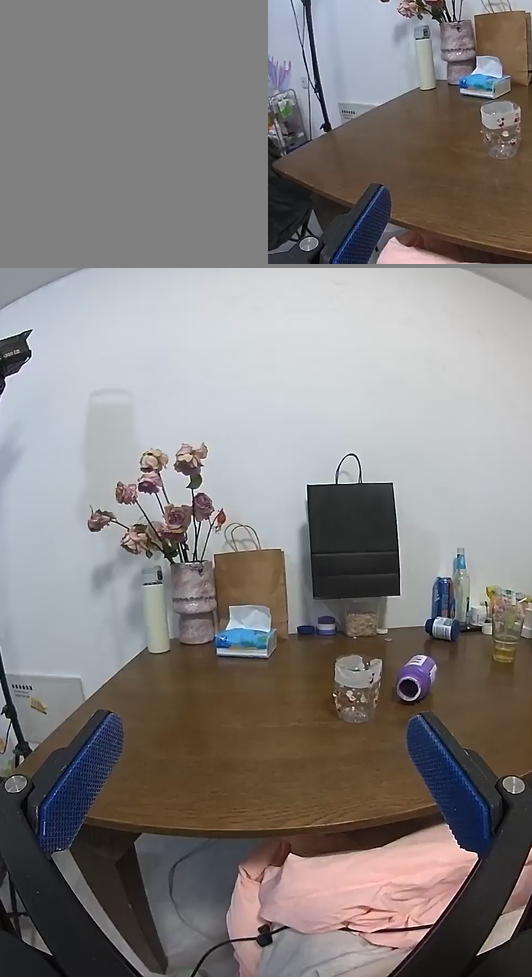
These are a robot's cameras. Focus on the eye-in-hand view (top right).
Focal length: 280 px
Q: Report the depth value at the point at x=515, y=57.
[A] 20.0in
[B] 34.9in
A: [B]
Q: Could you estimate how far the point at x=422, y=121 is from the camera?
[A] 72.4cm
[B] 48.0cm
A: [A]
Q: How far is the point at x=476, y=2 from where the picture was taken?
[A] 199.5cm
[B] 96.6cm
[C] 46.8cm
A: [B]
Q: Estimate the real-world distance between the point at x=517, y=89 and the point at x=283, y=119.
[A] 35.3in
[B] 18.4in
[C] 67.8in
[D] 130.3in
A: [C]
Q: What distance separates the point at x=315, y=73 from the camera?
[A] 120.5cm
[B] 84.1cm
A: [A]
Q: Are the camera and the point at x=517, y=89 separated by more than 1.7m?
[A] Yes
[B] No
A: [B]
